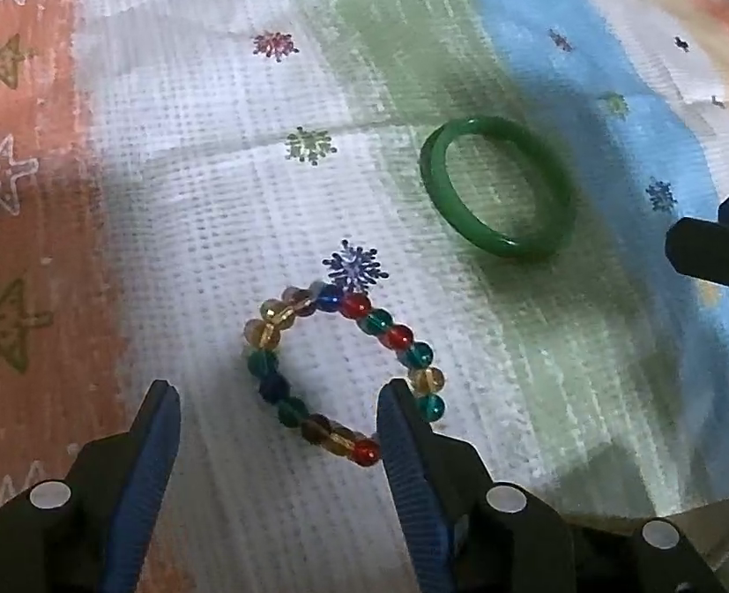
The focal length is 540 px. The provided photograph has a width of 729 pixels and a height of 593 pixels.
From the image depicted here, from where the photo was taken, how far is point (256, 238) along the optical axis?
196 millimetres

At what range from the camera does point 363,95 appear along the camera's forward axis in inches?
9.37

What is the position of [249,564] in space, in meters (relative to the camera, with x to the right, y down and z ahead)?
(-0.033, 0.083, 0.150)

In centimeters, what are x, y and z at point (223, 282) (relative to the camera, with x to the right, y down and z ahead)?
(-4.9, -0.5, 18.6)

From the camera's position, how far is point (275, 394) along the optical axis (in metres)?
0.174

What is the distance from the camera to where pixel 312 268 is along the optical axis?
0.648 feet

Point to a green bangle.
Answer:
(496, 188)

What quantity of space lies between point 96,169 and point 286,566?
0.529 ft

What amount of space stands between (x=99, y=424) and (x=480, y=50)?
262 millimetres

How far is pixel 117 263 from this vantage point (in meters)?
0.178

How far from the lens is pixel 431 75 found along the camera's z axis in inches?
10.07

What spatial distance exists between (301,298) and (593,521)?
146 millimetres

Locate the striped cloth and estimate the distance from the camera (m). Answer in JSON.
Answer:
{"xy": [3, 78], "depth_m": 0.192}

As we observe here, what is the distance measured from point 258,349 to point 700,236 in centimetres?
15.3

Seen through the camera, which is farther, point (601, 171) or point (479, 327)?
point (601, 171)

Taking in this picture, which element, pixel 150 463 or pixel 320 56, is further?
pixel 320 56

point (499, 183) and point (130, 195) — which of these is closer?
point (130, 195)

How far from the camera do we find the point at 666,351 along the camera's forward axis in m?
0.229

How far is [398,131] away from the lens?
0.235m
